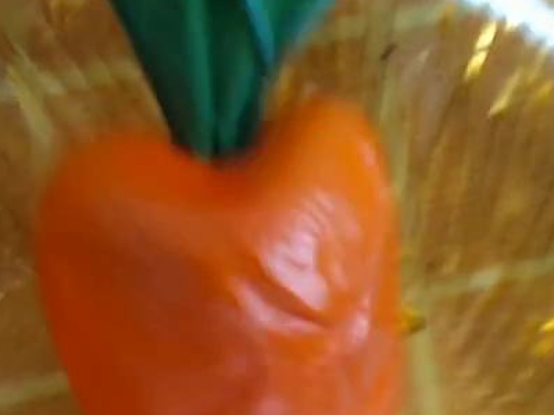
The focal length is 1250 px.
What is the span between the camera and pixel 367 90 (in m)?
0.167

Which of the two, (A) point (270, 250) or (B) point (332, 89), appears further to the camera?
(B) point (332, 89)

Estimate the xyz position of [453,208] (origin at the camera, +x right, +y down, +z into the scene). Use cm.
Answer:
(2.4, 0.0, 17.3)

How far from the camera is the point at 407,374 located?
0.177 metres

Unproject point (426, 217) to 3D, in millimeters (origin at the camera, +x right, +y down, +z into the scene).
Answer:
(21, 1, 172)

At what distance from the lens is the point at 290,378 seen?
0.134 metres

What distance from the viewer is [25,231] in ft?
0.525

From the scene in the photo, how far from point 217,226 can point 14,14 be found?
0.135 ft

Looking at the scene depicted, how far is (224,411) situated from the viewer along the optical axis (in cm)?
13.4

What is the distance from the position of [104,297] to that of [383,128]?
5.0 cm

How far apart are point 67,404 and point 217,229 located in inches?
1.86

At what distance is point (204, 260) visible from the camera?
0.427 feet

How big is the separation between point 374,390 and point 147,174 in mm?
36

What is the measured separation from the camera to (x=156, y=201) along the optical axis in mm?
133

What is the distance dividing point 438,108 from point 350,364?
0.045 metres

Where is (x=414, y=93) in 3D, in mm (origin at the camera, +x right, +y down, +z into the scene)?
(19, -15, 168)

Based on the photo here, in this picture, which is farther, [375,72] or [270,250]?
[375,72]

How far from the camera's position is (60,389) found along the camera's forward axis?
16.6 cm

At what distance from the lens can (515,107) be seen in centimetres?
17.2
